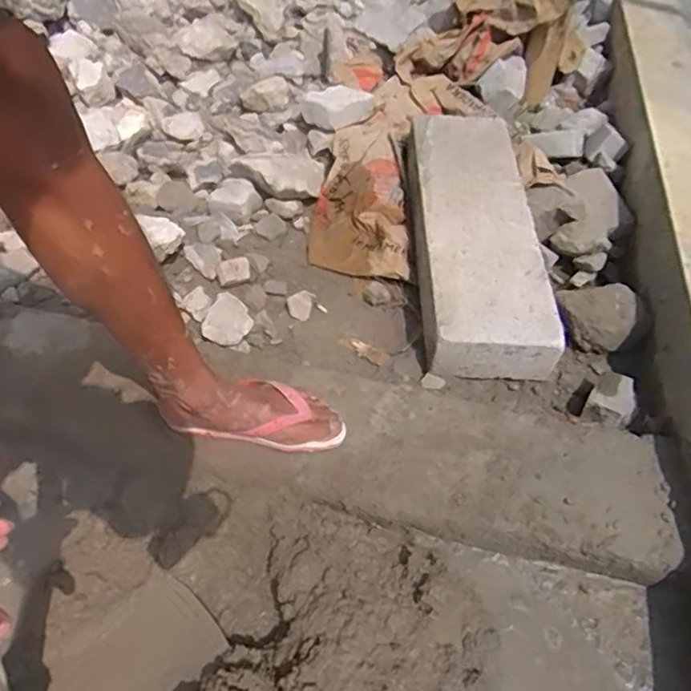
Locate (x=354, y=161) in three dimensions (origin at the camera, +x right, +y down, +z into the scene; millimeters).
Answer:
(19, -383, 1227)

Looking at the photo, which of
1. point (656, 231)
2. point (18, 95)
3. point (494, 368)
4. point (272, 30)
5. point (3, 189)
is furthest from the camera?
point (272, 30)

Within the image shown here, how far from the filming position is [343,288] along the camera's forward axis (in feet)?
3.586

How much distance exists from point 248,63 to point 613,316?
1.051 metres

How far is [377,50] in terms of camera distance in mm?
1409

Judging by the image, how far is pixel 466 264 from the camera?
97.4 cm

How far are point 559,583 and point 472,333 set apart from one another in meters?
0.357

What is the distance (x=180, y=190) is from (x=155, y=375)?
0.641 metres

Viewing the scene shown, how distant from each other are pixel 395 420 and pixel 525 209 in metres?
0.476

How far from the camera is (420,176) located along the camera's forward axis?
108.3 cm

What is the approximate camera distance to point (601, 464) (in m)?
0.820

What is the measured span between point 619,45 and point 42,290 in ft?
4.858

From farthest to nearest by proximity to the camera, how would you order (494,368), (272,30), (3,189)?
(272,30) > (494,368) > (3,189)

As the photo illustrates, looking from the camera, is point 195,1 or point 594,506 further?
point 195,1

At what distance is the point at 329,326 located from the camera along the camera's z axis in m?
1.030

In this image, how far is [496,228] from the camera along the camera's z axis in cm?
102.0

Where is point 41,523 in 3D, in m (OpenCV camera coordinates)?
(-0.426, 0.250, 0.826)

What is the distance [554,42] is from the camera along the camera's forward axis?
143.1 cm

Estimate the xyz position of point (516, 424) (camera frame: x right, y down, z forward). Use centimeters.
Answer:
(24.8, 11.4, 85.5)

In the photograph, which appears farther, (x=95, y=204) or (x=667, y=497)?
(x=667, y=497)

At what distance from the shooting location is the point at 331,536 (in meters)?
0.752

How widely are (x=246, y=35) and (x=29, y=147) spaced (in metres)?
1.184

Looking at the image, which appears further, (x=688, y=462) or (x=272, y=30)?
(x=272, y=30)
